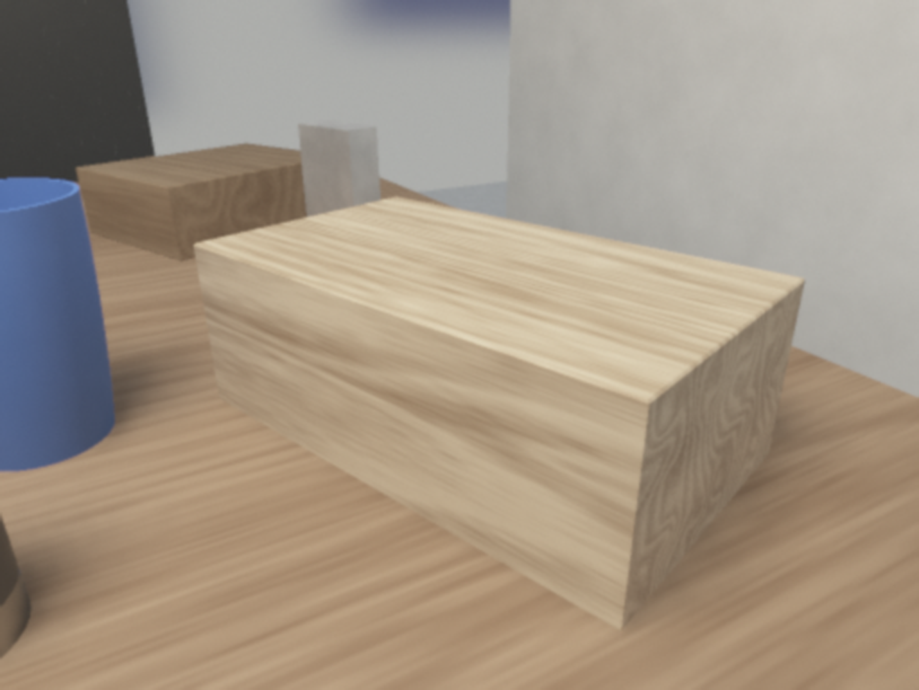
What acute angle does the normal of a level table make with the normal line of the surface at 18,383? Around 85 degrees
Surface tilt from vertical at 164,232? Around 0 degrees
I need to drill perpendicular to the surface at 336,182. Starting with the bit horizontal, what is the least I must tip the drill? Around 0 degrees
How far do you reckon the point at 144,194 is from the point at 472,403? Around 441 mm
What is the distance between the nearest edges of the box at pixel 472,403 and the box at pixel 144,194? Around 228 mm
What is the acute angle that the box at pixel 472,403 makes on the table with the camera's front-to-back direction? Around 49 degrees
